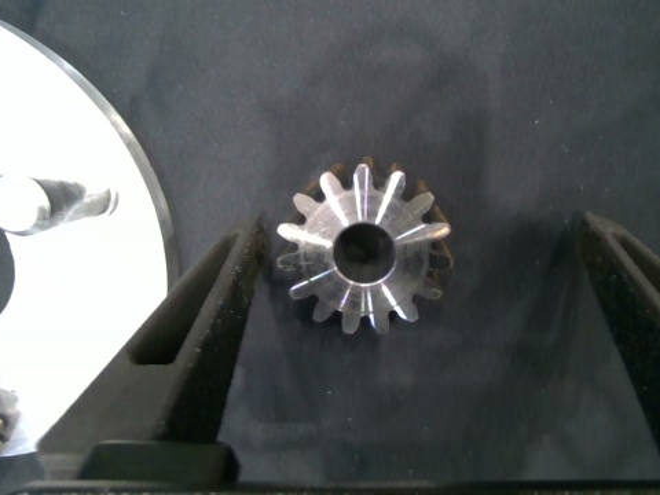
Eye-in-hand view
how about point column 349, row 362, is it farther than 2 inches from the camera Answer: yes
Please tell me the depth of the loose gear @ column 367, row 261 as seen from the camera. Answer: 5 inches
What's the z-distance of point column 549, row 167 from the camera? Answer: 5 inches
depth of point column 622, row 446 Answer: 5 inches
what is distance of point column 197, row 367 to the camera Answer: 3 inches
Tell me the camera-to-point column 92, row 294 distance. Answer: 5 inches
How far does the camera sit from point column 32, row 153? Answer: 5 inches
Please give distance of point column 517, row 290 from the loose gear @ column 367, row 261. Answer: 2 inches
